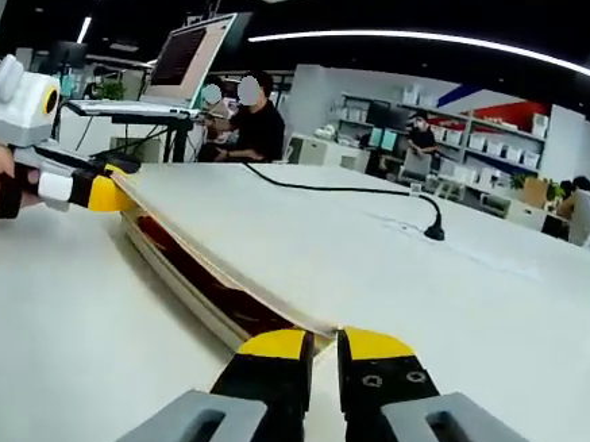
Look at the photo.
The estimated distance from the surface at (193, 154) to the surface at (87, 179) is 186.6 cm.
In this image, the depth of the surface at (184, 337) is roughly 15.3 cm.
The camera's distance to the surface at (193, 154) is greater than its distance to the surface at (508, 231) by 131.1 cm.
The depth of the surface at (87, 179) is 19.9 cm.
The camera sees the surface at (137, 88) at a depth of 516.8 cm.
The surface at (409, 403) lies at roughly 5.5 cm from the camera.
Looking through the camera, the surface at (209, 153) is about 205.9 cm away.
